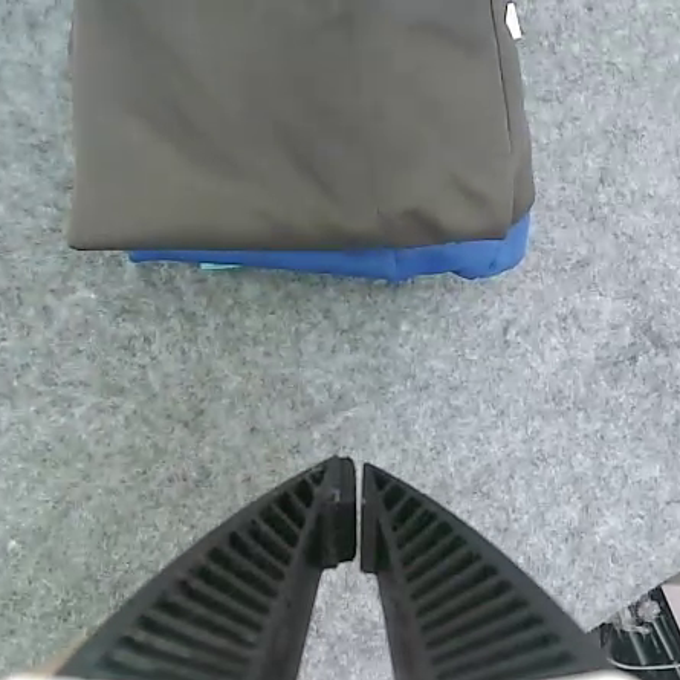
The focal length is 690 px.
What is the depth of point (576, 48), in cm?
33.1
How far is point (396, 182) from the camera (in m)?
0.227
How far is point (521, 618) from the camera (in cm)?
9.1
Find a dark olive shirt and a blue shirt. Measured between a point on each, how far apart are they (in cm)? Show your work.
Dark olive shirt: pixel (292, 121), depth ~ 22.5 cm
Blue shirt: pixel (362, 263), depth ~ 25.2 cm
Gap in the image plane ~ 4.7 cm
Depth gap = 25.2 - 22.5 = 2.7 cm
Straight-line distance = sqrt(gap in the image plane**2 + depth gap**2) = sqrt(4.7**2 + 2.7**2) = 5.4 cm
